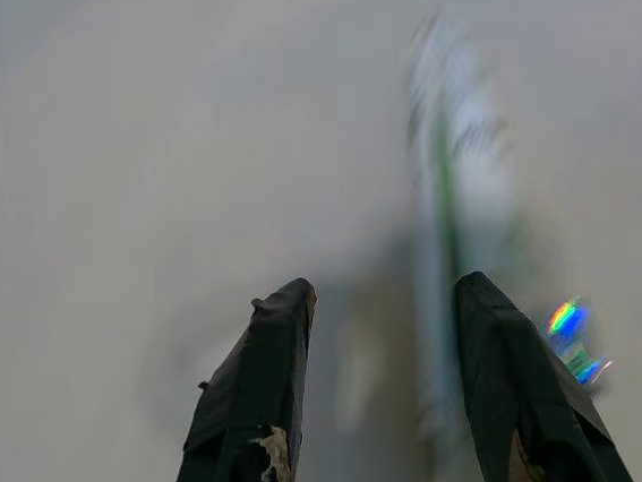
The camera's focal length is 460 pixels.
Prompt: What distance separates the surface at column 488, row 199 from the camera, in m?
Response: 0.113 m

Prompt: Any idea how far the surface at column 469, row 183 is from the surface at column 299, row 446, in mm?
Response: 75 mm

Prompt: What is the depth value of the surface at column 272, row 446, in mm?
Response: 65 mm

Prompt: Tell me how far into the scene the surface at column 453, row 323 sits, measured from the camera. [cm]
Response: 10.0 cm

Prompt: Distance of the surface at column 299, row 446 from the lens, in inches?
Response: 3.2 in

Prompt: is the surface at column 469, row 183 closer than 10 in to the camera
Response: Yes

